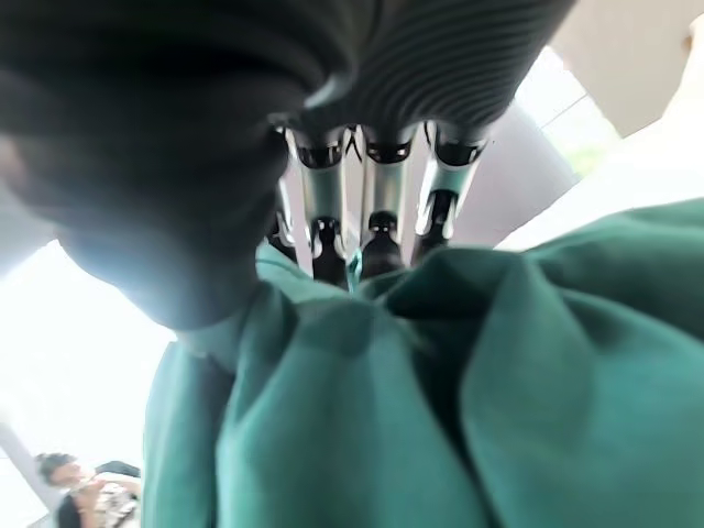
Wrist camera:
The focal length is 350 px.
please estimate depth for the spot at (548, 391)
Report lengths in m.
0.053
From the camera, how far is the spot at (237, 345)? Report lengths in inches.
2.8
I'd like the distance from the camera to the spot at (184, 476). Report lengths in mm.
63
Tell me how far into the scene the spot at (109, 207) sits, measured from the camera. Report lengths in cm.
5.5
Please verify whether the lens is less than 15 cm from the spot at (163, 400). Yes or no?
yes
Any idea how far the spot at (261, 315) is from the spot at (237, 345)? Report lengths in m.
0.009
